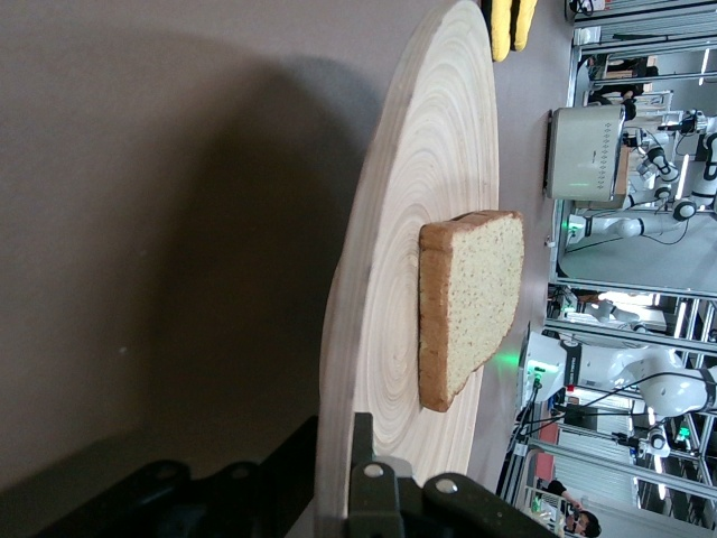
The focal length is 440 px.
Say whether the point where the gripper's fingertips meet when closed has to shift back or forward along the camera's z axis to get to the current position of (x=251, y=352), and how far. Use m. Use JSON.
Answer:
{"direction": "forward", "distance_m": 0.022}

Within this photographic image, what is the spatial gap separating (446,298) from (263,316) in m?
0.10

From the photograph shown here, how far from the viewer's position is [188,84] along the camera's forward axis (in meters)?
0.14

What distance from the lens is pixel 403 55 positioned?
0.445ft

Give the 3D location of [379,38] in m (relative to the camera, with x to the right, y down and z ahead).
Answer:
(0.010, -0.143, 0.263)

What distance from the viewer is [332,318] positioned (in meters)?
0.11

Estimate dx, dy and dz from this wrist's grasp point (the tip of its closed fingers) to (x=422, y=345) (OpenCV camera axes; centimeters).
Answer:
(4.5, -2.1, 8.4)

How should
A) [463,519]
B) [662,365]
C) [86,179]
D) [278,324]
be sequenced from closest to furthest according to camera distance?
[463,519] < [86,179] < [278,324] < [662,365]

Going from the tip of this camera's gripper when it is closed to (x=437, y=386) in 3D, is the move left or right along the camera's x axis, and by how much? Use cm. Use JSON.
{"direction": "right", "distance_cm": 5.4}

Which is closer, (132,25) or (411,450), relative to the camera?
(132,25)

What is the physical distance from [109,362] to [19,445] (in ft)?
0.09

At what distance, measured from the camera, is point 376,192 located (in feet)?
0.38

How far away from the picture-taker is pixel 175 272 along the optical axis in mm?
146

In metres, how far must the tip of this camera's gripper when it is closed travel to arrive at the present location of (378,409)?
0.04

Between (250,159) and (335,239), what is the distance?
78 mm

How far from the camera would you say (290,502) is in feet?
0.36

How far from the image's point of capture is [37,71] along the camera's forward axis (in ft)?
0.34

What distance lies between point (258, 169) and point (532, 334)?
1.22m

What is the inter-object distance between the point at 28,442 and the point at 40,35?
0.334ft

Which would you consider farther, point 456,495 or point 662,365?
point 662,365

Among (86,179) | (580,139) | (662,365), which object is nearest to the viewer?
(86,179)

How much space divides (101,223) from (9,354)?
40 millimetres

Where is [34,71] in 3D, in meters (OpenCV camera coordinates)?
(-0.080, -0.049, 0.105)

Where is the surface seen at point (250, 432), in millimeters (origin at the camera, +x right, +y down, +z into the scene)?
(-49, 70, 191)

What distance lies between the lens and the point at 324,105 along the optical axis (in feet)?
0.71

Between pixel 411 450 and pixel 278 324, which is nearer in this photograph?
pixel 278 324

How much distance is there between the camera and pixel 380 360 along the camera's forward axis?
8.01 inches
